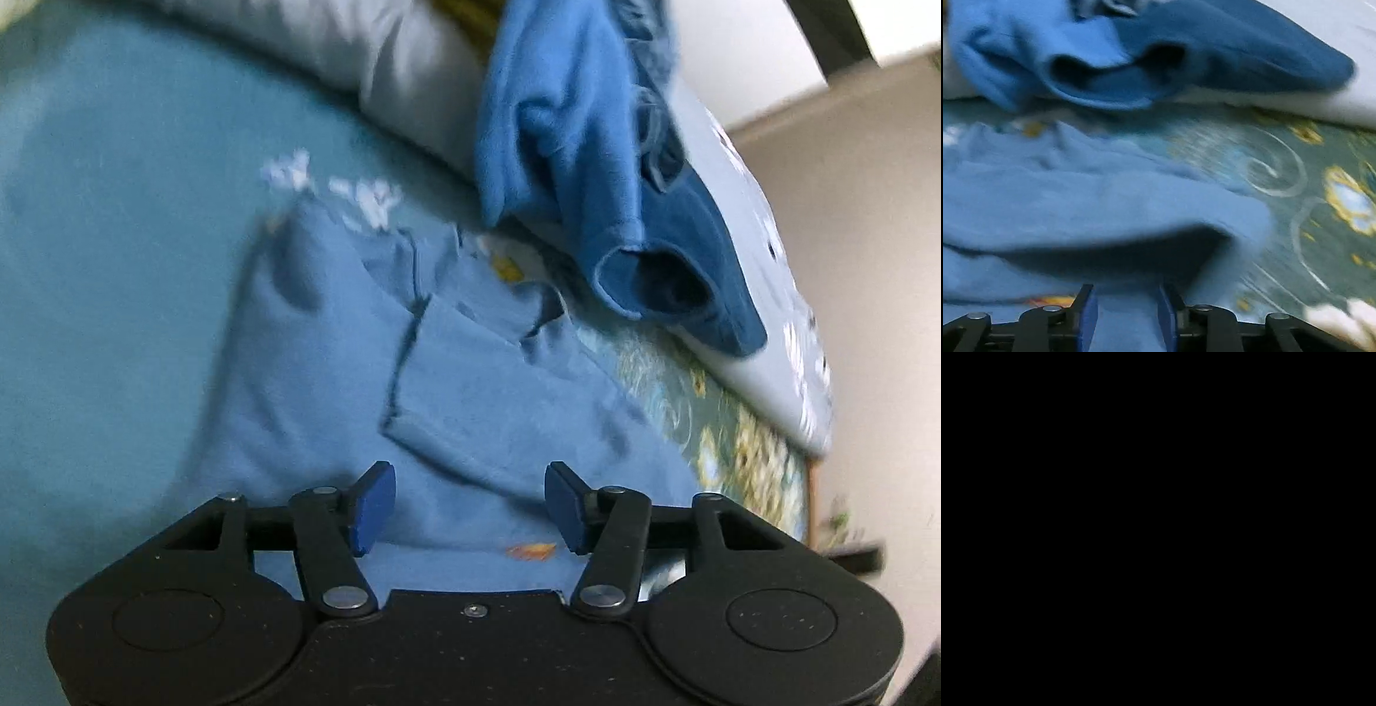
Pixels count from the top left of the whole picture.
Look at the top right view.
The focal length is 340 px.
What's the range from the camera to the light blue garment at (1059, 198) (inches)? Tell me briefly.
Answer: About 10.5 inches from the camera.
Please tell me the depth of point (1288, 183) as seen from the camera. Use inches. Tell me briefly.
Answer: Around 13.1 inches.
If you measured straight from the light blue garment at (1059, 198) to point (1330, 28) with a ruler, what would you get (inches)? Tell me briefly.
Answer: I'd say 21.3 inches.
